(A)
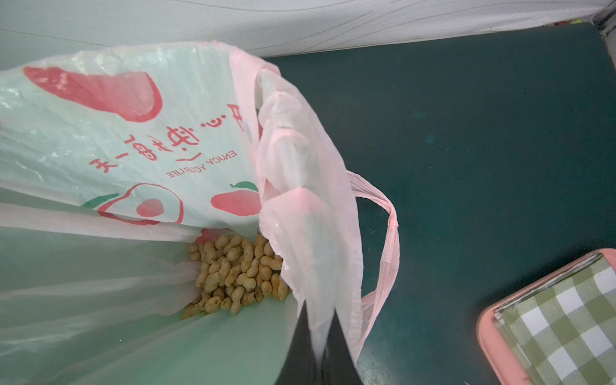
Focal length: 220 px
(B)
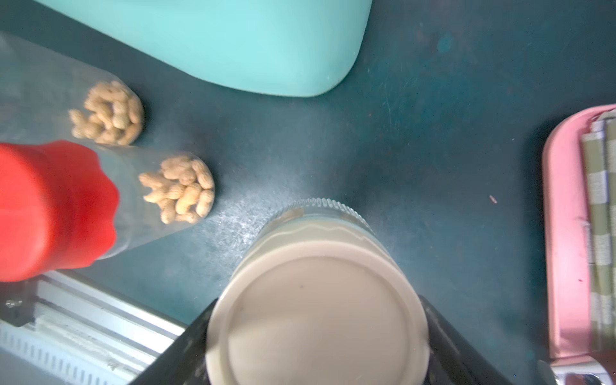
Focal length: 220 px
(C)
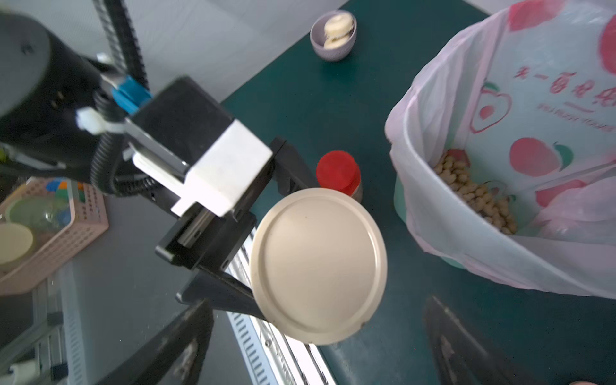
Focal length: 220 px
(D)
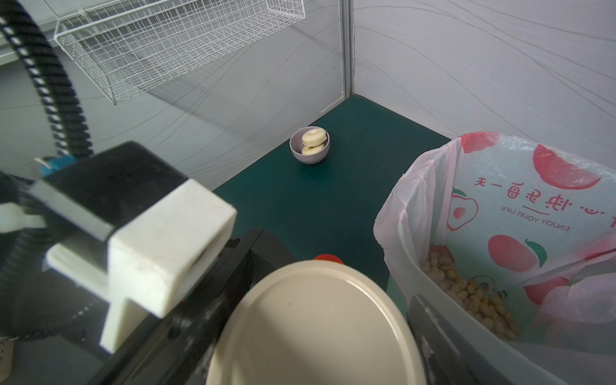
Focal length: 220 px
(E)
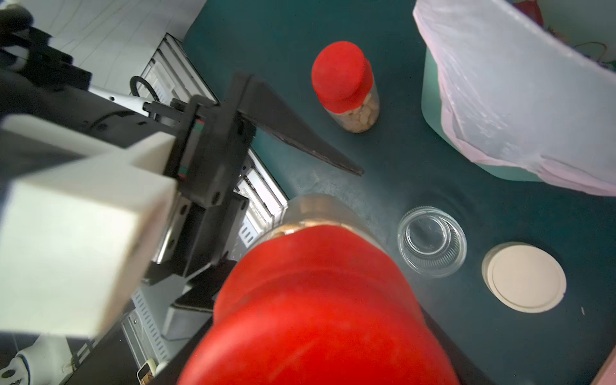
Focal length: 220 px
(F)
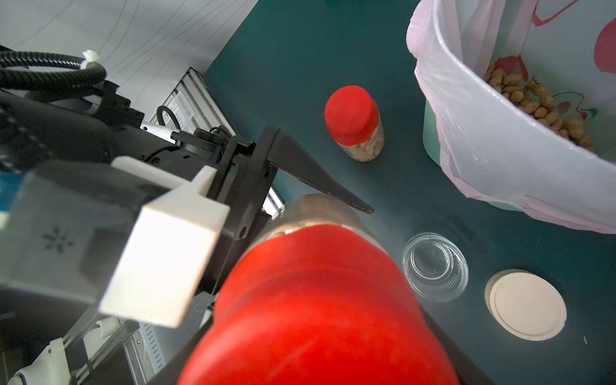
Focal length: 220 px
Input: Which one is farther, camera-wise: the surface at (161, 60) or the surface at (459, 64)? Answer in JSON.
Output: {"value": "surface at (161, 60)"}
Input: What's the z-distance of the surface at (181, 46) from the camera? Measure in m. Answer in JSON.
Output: {"value_m": 0.558}
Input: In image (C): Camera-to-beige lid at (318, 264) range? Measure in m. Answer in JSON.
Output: {"value_m": 0.118}
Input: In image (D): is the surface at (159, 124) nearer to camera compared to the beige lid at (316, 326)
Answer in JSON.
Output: {"value": false}
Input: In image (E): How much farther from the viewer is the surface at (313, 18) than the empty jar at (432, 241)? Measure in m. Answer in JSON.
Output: {"value_m": 0.081}
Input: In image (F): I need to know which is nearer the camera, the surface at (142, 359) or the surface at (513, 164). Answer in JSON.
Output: {"value": "surface at (513, 164)"}
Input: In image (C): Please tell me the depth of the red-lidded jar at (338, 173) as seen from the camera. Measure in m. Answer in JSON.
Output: {"value_m": 0.343}
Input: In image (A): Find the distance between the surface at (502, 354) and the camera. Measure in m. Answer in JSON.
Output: {"value_m": 0.268}
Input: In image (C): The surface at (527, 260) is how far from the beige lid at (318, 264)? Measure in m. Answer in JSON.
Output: {"value_m": 0.151}
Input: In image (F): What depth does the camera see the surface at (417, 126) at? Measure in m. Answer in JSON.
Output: {"value_m": 0.377}
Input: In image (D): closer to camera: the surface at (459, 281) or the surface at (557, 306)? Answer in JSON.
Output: {"value": "surface at (557, 306)"}
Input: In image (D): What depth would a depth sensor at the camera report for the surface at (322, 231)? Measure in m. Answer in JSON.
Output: {"value_m": 0.516}
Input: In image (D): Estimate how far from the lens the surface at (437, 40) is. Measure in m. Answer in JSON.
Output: {"value_m": 0.537}
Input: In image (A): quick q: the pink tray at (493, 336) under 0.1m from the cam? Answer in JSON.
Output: {"value": false}
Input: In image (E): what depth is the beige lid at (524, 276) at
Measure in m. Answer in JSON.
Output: {"value_m": 0.276}
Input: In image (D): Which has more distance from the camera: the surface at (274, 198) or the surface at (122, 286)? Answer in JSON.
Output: {"value": "surface at (274, 198)"}
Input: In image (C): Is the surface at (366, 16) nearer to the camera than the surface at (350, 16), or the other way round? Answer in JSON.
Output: {"value": "surface at (350, 16)"}
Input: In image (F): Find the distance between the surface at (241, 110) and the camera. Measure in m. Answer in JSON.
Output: {"value_m": 0.525}
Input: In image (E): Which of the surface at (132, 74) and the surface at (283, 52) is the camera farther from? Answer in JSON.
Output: {"value": "surface at (132, 74)"}
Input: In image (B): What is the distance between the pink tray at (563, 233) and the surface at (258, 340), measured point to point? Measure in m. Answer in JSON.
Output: {"value_m": 0.253}
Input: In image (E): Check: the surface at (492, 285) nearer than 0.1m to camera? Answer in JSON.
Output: {"value": false}
